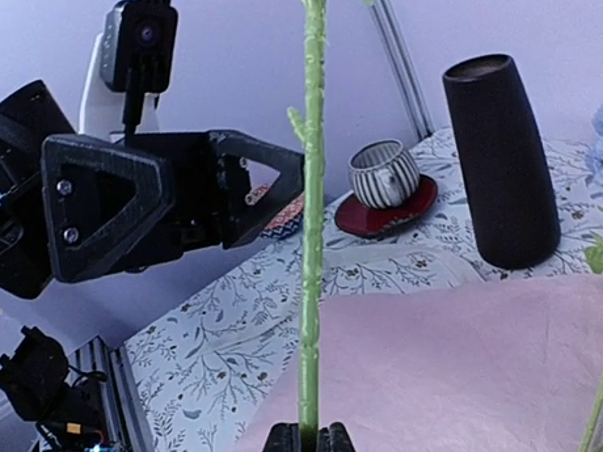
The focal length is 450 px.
viewer distance to pixel column 77, row 435 (inches)	17.4
Distance (pixel column 41, row 132, pixel column 26, row 119) (inches)	0.5
Euclidean pixel column 488, row 277–pixel column 77, row 435 (inches)	19.7
camera depth of pixel column 334, row 367 (inches)	17.1
pixel column 488, row 277 depth beyond pixel column 41, row 132 (inches)	7.9
